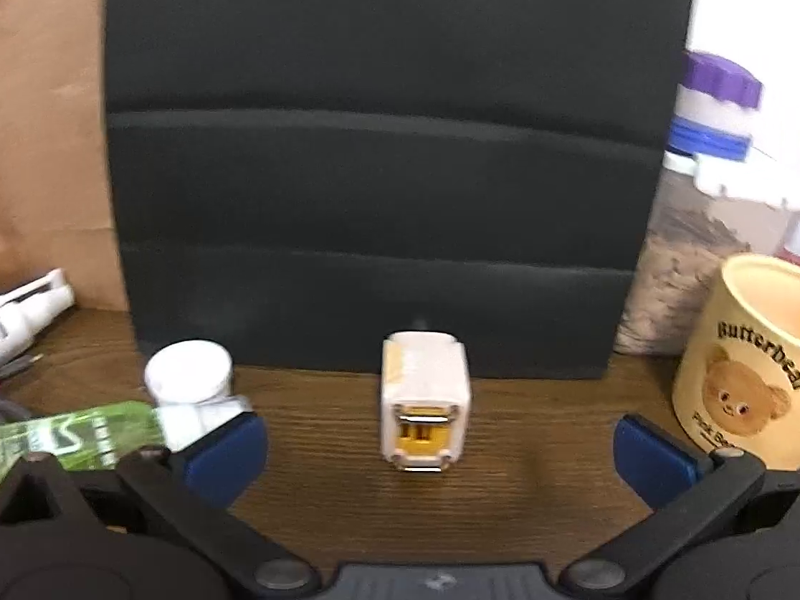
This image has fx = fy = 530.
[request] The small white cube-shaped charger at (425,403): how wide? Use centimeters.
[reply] Maybe 3.6 centimeters.
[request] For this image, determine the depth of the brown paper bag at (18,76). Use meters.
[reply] About 0.219 meters from the camera.
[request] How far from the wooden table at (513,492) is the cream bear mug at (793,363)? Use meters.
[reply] Close to 0.136 meters.
